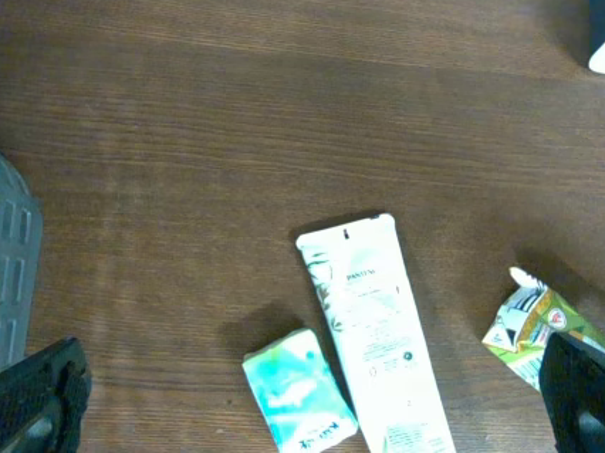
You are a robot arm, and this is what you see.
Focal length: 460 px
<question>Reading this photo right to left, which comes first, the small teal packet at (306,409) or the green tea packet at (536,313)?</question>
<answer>the green tea packet</answer>
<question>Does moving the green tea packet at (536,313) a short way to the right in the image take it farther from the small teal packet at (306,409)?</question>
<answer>yes</answer>
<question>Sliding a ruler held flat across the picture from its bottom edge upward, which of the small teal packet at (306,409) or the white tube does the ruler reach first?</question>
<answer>the small teal packet</answer>
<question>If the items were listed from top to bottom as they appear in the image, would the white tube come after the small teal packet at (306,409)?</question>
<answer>no</answer>
